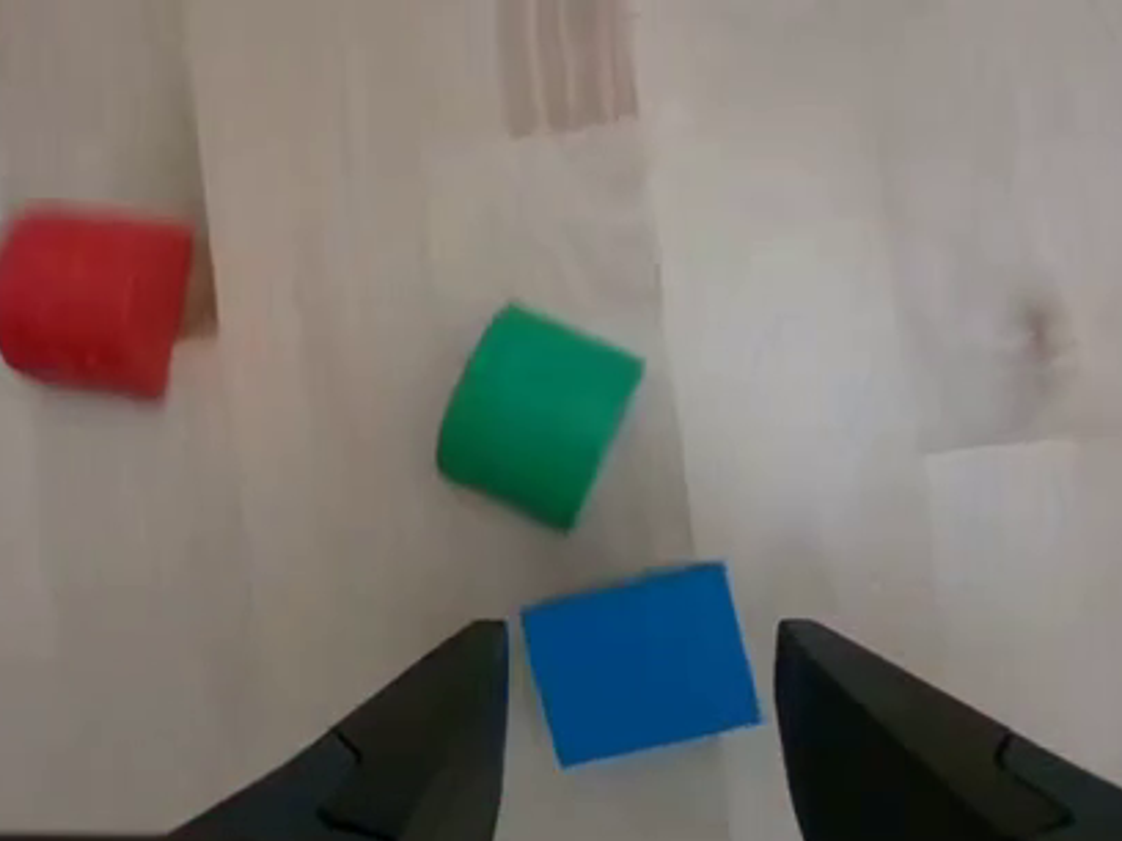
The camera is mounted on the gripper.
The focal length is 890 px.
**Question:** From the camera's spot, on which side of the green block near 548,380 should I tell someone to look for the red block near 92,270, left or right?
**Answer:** left

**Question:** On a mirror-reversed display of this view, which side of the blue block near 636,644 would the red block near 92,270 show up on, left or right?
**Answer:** right

